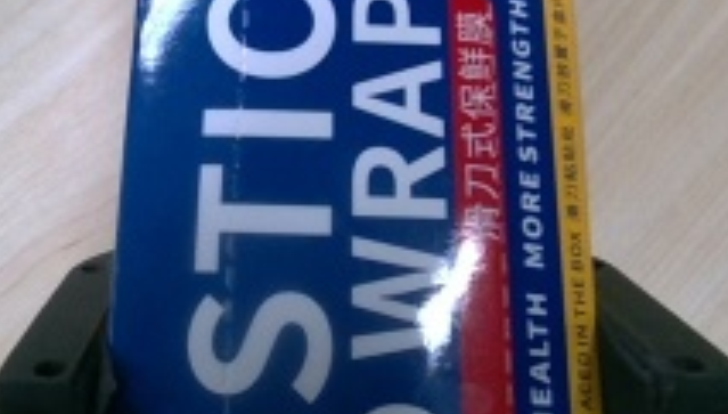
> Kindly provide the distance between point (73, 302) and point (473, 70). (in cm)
5.9 centimetres
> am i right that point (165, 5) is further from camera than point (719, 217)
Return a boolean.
false
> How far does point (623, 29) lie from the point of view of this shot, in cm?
20.3 centimetres
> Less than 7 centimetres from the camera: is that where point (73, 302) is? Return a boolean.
false
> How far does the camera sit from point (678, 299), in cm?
20.5 centimetres
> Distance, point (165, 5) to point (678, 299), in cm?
15.9 centimetres
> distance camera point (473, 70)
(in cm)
9.9 centimetres
